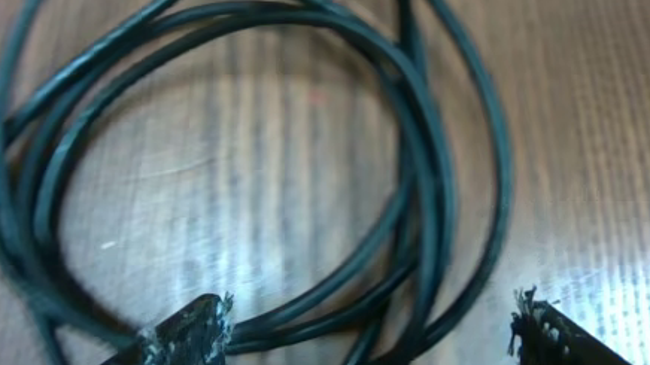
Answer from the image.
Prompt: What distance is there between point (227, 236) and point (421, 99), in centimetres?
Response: roughly 6.9 cm

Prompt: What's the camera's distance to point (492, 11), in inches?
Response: roughly 6.3 in

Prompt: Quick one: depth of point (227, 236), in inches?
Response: roughly 5.7 in

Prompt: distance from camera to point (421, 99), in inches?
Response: roughly 5.5 in

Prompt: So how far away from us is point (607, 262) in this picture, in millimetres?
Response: roughly 137 mm

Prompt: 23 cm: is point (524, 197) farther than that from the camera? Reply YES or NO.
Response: NO

